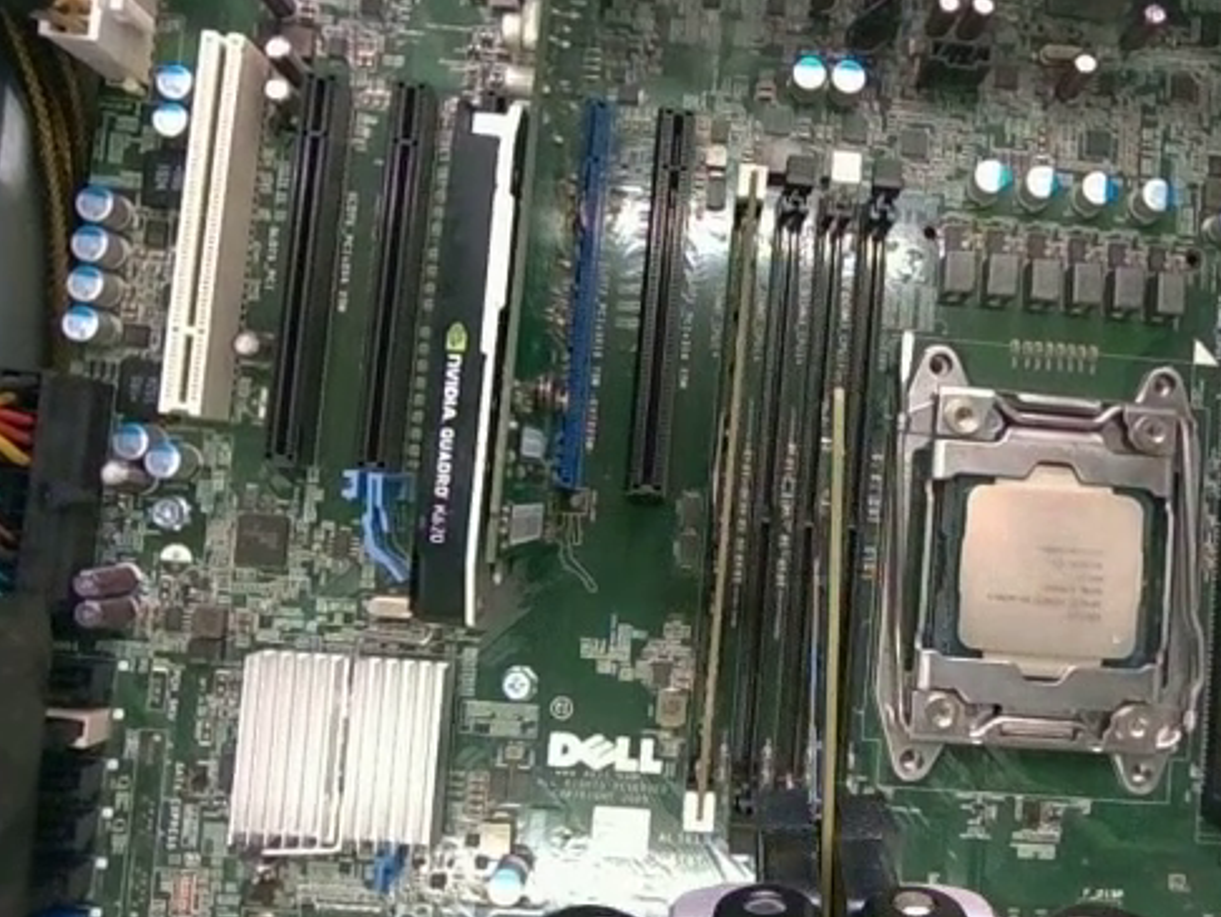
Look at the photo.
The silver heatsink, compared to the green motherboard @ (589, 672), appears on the left side in the image.
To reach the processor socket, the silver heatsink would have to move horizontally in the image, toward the right.
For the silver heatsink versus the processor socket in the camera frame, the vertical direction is down.
